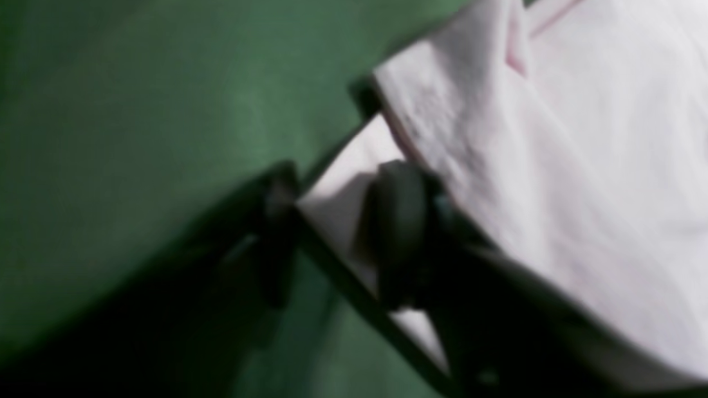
In camera coordinates, the spot at (190,22) has a depth of 4.2 inches.
A string stretched from the spot at (14,48) to the spot at (595,162) would measure 8.2 inches.
In this photo, of the spot at (687,183) and the spot at (349,313), the more distant one is the spot at (687,183).
Given the spot at (595,162) and the spot at (14,48), the farther one from the lens is the spot at (595,162).
The spot at (687,86) sits 6.9 inches from the camera.
From the spot at (687,86) to the spot at (190,22) it is 8.8 inches.
The distance from the camera to the spot at (404,358) is 4.9 inches.
Between the spot at (404,358) and the spot at (687,183), the distance is 6.3 inches.
